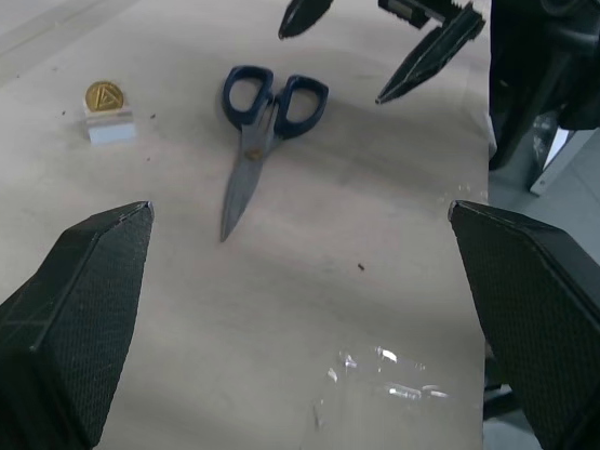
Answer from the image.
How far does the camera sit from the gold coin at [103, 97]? 27.5cm
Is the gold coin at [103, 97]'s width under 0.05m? Yes
